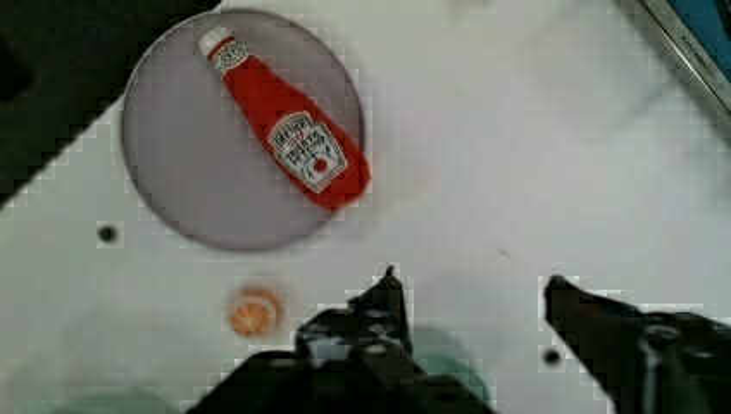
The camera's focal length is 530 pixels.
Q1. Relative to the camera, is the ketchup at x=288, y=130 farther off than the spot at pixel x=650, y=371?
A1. yes

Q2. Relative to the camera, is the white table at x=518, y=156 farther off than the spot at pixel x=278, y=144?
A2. yes

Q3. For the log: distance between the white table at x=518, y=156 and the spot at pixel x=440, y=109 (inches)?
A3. about 3.6 inches

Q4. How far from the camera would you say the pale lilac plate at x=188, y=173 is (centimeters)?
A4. about 51.6 centimeters

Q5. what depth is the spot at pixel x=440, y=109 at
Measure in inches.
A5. about 21.0 inches

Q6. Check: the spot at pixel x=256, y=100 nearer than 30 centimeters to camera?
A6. no

